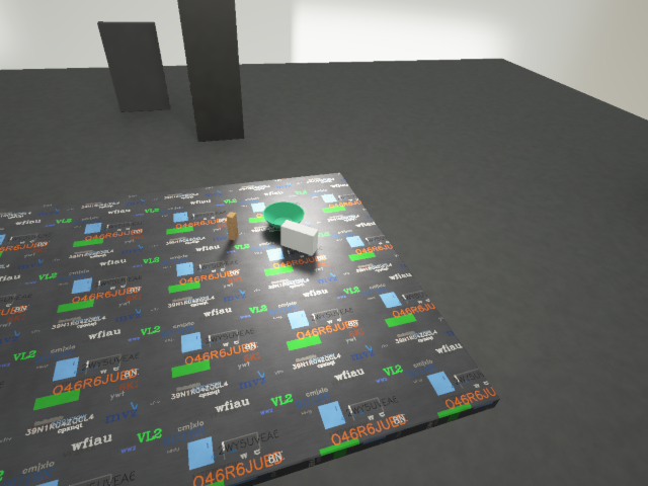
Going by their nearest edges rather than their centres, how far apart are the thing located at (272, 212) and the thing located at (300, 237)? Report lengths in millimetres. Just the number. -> 9
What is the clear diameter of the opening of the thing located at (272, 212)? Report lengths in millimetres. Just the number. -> 92
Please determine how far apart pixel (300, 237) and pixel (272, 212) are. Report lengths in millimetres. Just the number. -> 143
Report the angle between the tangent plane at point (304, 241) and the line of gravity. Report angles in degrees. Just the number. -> 0
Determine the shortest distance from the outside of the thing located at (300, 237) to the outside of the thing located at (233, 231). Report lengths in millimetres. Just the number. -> 102
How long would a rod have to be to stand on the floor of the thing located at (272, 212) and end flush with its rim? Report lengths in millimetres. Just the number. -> 28
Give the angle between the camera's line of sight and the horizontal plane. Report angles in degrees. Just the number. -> 39
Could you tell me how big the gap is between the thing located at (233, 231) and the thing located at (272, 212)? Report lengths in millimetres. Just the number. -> 63
